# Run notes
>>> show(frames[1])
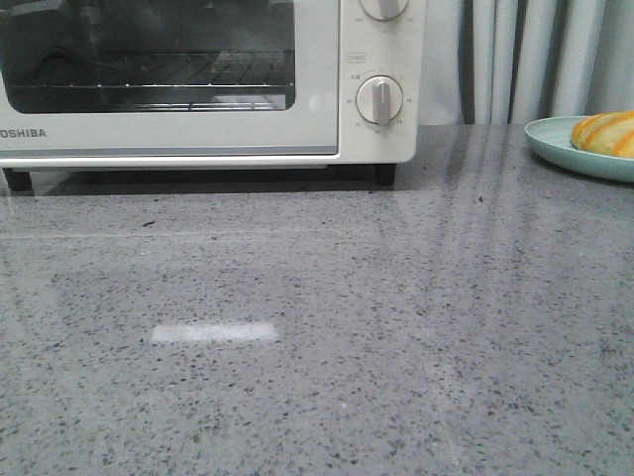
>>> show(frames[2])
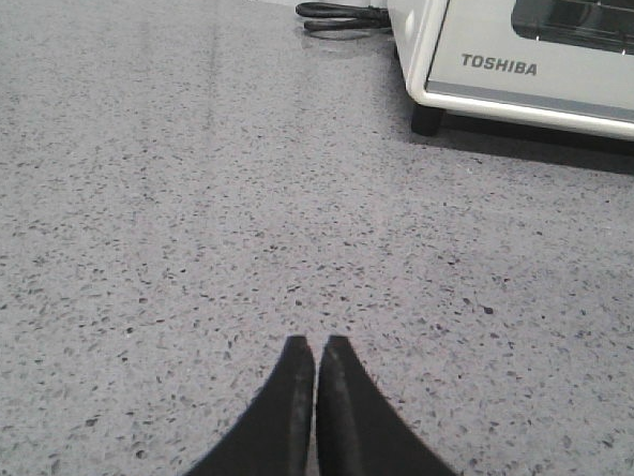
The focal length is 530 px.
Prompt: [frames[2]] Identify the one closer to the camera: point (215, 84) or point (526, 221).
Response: Point (526, 221).

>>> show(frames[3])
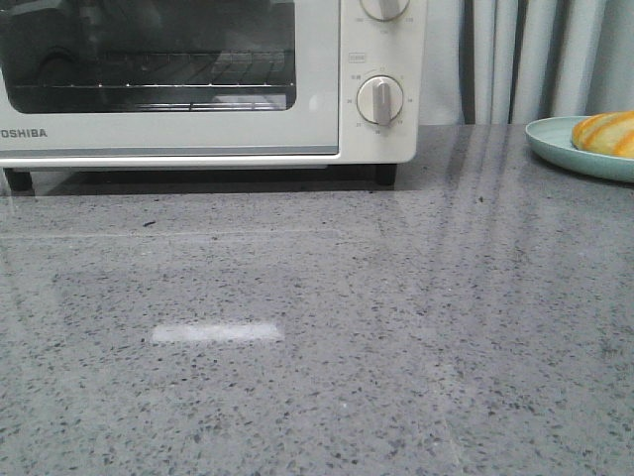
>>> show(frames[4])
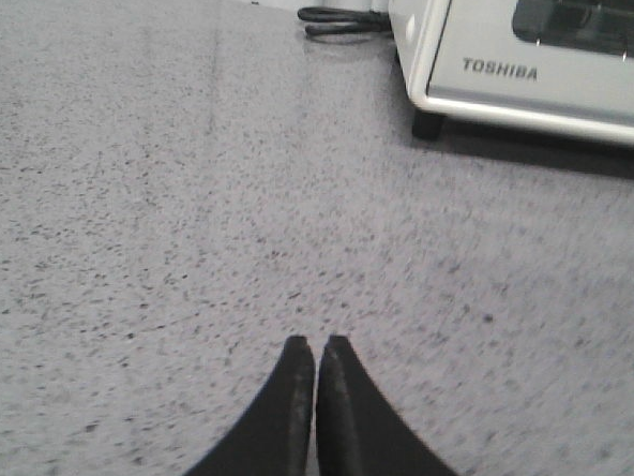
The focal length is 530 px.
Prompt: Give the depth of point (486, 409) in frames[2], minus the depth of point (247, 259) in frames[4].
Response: -5 centimeters.

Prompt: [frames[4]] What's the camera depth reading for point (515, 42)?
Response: 27 centimeters.

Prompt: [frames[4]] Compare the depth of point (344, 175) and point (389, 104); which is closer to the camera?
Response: Point (344, 175).

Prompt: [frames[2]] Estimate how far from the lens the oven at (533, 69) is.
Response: 28 centimeters.

